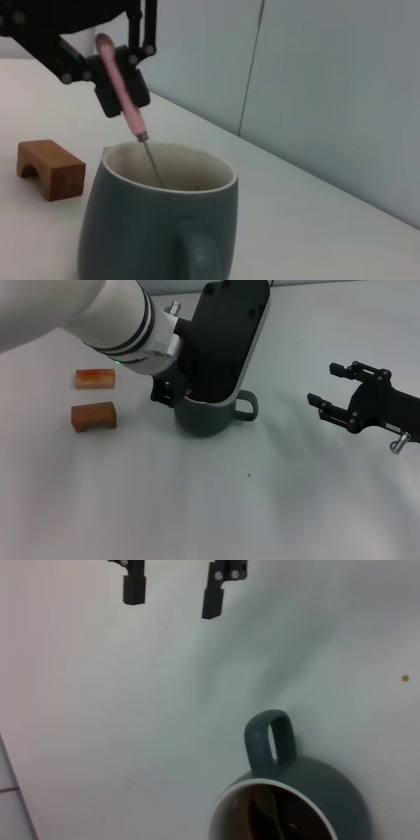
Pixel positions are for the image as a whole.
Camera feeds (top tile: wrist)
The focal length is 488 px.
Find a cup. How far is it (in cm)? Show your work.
Location: (158, 233)
Opposite edges: (83, 220), (235, 237)
Span in the image = √((235 − 83)² + (237 − 220)²) = 153 px
Physical span ≈ 8.8 cm
Depth = focal length × physical span ÷ span in the image = 488 × 8.8 ÷ 153 = 28.1 cm
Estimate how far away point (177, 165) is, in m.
0.33
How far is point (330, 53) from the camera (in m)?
0.56
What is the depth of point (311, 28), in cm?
58.1
